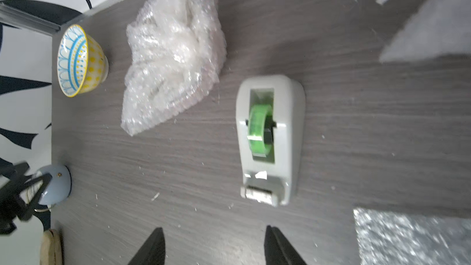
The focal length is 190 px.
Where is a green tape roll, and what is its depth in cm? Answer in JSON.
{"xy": [261, 149], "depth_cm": 17.4}
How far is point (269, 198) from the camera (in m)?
0.179
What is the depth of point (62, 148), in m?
0.512
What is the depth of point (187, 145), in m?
0.289
